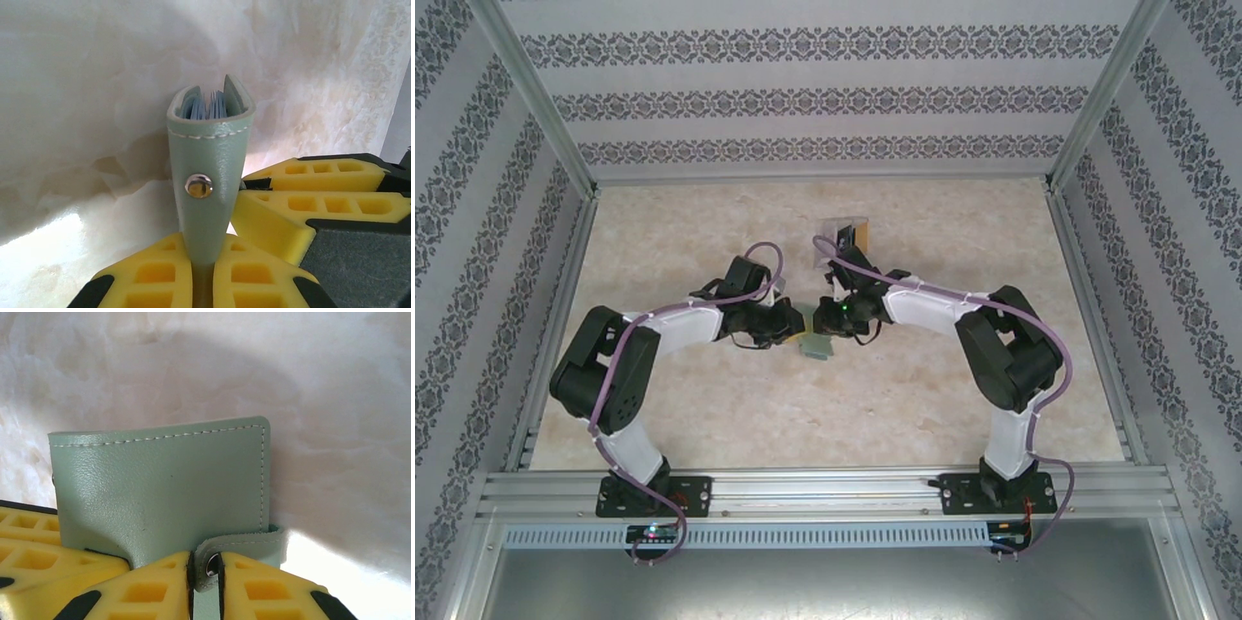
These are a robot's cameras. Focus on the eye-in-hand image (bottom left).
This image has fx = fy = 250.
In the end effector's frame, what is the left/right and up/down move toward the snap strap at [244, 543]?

Along its own axes, the gripper should go toward the snap strap at [244, 543] by 14 mm to the right and 5 mm up.

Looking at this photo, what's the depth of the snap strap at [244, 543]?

Along the camera's viewing axis, the snap strap at [244, 543] is 96 mm out.

